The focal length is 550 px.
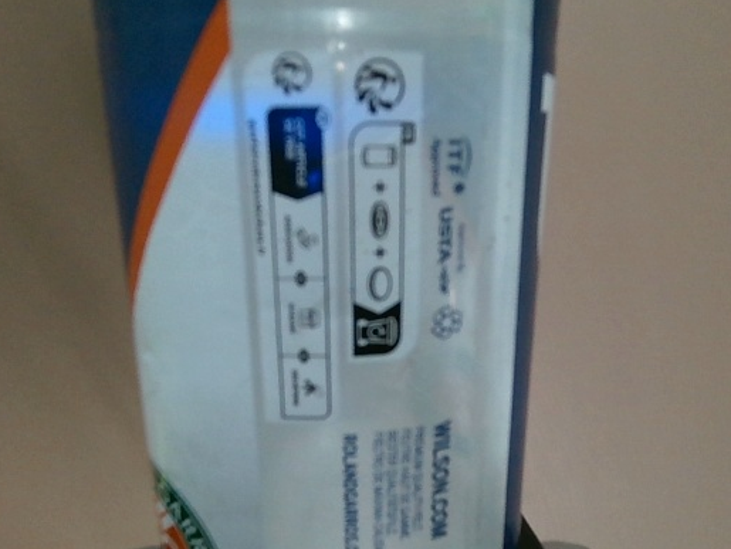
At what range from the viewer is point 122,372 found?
28.1cm

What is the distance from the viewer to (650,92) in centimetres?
26.1

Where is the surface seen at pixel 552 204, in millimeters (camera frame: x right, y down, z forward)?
(92, -34, 266)

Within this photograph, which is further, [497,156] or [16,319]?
[16,319]

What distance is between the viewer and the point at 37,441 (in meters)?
0.285

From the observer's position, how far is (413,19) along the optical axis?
66 mm

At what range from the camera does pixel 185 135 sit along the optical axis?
6.9 cm

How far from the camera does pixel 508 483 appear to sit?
89mm

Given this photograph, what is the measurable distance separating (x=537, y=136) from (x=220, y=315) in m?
0.055

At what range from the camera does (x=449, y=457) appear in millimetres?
77

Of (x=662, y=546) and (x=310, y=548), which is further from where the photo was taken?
(x=662, y=546)

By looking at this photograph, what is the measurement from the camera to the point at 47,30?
10.62 inches

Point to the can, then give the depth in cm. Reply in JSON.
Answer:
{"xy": [351, 287], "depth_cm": 7.0}

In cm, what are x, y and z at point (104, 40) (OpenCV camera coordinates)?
(-3.3, -3.0, 7.4)

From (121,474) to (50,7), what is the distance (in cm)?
22.9

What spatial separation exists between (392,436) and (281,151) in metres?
0.040

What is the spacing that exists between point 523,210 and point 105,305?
254 millimetres

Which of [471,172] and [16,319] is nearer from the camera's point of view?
[471,172]
